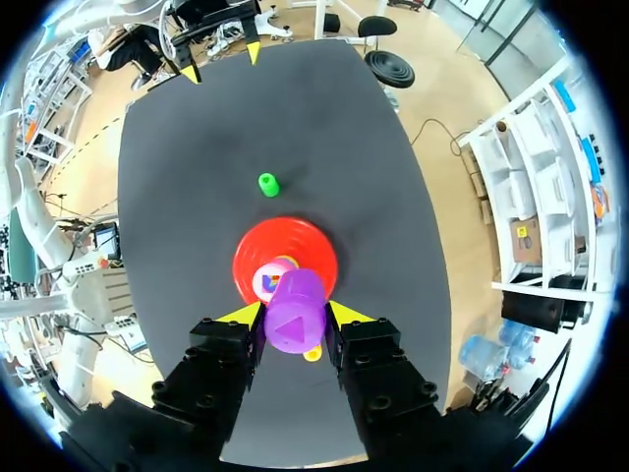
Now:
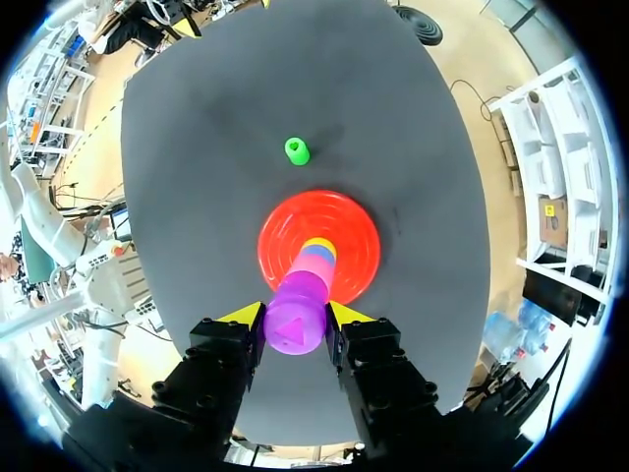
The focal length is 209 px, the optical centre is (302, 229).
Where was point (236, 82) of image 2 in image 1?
[223, 121]
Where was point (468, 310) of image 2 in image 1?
[431, 324]
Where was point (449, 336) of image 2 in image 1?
[416, 350]
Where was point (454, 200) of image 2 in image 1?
[408, 224]
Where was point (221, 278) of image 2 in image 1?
[199, 293]
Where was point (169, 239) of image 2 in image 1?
[154, 255]
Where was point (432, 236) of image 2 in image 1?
[388, 257]
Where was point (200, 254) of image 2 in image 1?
[182, 270]
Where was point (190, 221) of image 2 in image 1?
[174, 241]
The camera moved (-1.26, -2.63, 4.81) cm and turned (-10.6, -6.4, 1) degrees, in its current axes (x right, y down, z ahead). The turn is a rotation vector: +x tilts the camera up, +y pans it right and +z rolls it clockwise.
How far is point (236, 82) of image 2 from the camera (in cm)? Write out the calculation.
In image 1: (223, 121)
Lens distortion: too large to triangulate
Depth: about 27.8 cm
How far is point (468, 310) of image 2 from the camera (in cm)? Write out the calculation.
In image 1: (431, 324)
Lens distortion: too large to triangulate
Depth: about 27.2 cm
